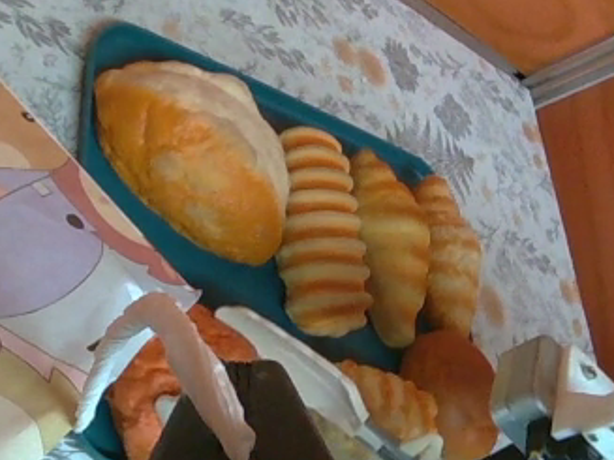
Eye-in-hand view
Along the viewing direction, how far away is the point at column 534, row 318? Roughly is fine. Depth: 31 in.
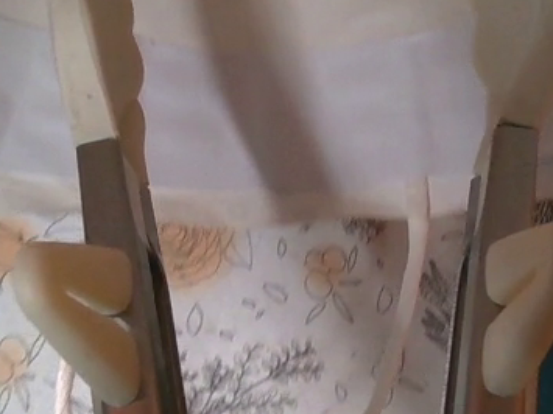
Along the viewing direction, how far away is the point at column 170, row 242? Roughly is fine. Depth: 8 in.
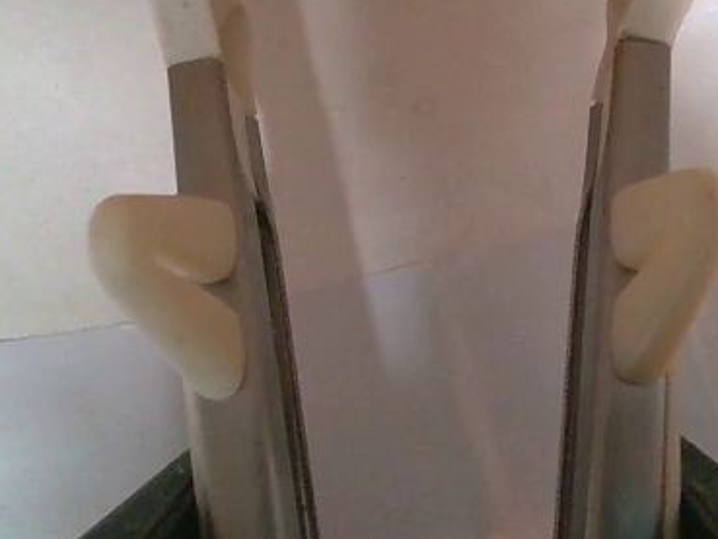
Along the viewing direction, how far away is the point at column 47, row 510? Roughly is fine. Depth: 6 in.
